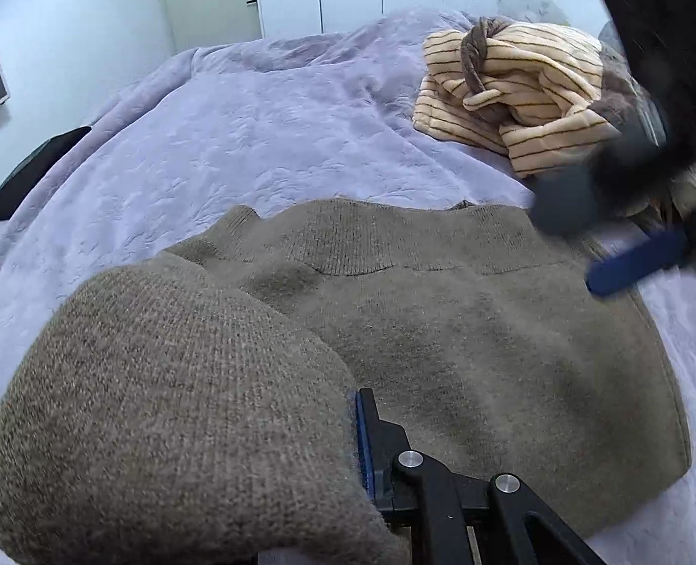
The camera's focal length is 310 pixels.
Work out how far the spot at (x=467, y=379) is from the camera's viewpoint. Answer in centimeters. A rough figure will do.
Its depth is about 16 cm.
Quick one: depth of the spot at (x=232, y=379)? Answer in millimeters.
Estimated at 74 mm.
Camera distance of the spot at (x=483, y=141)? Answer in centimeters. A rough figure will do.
Its depth is about 38 cm.
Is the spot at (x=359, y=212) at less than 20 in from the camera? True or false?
true
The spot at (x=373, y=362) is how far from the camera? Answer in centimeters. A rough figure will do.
Depth: 17 cm.
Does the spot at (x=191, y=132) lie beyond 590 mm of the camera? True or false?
false
